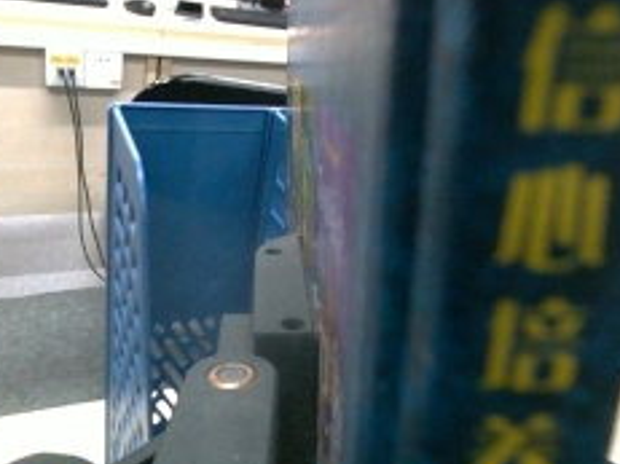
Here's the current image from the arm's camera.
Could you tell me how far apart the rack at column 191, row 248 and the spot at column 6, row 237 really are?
Roughly 1.81 m in a straight line.
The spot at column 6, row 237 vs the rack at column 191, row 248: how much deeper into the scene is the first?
It's 1.54 m farther away.
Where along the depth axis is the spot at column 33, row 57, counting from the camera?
Depth: 1.33 m.
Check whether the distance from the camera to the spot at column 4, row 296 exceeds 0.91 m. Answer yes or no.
yes
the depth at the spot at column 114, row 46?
Around 1.39 m.
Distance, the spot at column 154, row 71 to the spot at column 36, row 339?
Best guess: 0.77 m.
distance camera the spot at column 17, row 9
Approximately 1.34 m.
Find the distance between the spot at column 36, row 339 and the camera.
It's about 1.50 m away.
